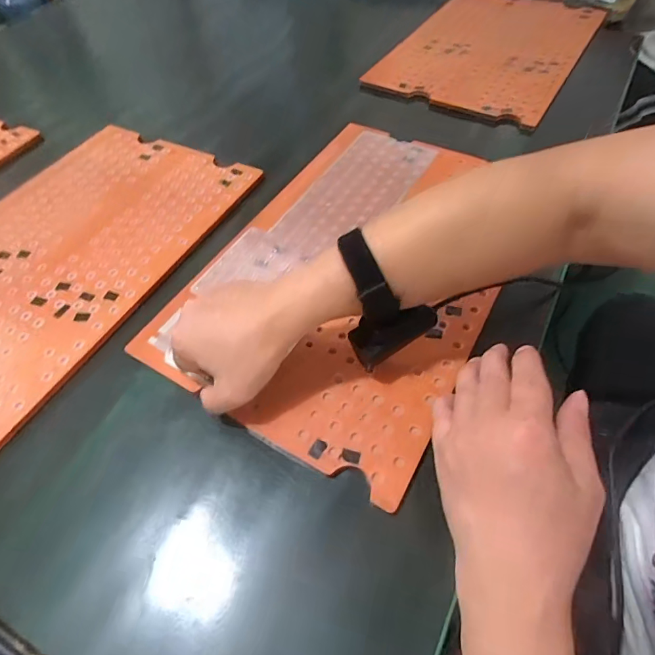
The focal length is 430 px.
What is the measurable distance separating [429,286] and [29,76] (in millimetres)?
1726

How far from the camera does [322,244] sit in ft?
1.520

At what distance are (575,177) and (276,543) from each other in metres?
0.328

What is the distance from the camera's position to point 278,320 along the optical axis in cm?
30.5

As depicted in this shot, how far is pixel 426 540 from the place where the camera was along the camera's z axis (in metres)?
0.364

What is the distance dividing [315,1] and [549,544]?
983 millimetres

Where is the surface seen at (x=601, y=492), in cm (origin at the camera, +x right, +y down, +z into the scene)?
(14.5, 8.6, 23.2)

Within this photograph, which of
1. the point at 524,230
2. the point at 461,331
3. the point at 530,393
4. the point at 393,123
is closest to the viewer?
the point at 530,393

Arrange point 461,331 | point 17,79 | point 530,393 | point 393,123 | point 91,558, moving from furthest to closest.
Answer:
point 17,79 > point 393,123 > point 461,331 > point 91,558 > point 530,393

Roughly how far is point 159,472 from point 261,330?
15.7 centimetres

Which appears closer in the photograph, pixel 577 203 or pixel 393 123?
pixel 577 203

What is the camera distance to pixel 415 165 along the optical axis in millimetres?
535

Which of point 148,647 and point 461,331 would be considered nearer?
point 148,647

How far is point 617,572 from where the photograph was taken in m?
0.326

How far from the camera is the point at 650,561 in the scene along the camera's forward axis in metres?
0.305

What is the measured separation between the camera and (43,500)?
34.1 cm

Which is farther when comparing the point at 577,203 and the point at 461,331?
the point at 461,331

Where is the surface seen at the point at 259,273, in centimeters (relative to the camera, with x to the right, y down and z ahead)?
(-7.0, -5.8, 44.7)

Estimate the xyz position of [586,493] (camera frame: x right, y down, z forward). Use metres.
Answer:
(0.136, 0.086, 0.231)

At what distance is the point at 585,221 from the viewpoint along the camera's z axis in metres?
0.270

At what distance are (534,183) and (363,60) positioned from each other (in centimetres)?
79.6

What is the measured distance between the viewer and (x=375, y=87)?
64.1cm

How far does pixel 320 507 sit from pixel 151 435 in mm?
156
